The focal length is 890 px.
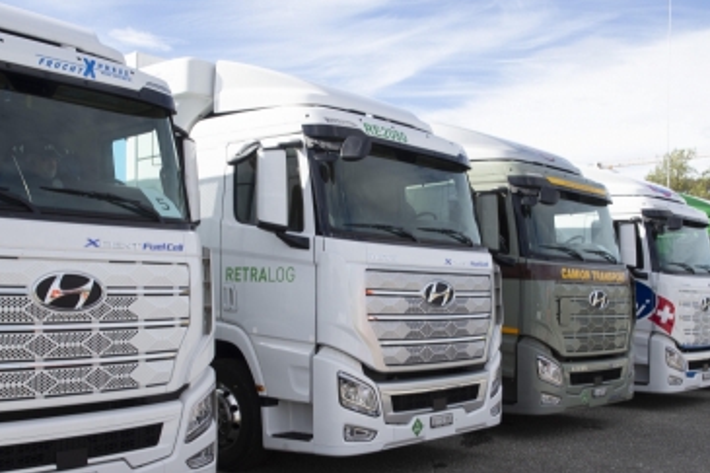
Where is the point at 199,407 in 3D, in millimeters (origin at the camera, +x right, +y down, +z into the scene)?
(-935, 1030, 5316)

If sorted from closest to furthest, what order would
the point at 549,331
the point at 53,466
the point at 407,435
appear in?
the point at 53,466
the point at 407,435
the point at 549,331

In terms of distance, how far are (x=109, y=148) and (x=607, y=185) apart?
780cm

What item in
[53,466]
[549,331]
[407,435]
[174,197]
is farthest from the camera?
[549,331]

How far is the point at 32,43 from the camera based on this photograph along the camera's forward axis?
4966mm

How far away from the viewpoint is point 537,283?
28.6ft

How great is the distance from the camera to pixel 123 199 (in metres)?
5.11

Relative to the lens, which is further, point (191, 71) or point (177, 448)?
point (191, 71)

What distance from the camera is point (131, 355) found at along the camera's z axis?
4.90 metres

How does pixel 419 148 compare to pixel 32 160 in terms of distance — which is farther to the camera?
pixel 419 148

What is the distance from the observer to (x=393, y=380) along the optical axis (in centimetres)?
670

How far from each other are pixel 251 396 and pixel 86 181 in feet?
8.46

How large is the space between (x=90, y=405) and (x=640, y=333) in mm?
7856

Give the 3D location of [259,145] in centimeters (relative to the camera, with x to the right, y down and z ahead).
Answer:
(-72, -69, 689)

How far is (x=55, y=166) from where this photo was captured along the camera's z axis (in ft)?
16.0

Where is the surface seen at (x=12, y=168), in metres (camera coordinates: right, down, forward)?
(-1.77, -0.35, 4.70)

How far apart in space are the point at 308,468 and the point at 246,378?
98 centimetres

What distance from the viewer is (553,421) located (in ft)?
33.3

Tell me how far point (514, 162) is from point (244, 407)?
3926 mm

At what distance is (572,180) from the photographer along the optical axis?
972cm

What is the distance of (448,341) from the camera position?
710 centimetres

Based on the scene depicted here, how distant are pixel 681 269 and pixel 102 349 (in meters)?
8.40

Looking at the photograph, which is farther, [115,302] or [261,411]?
[261,411]
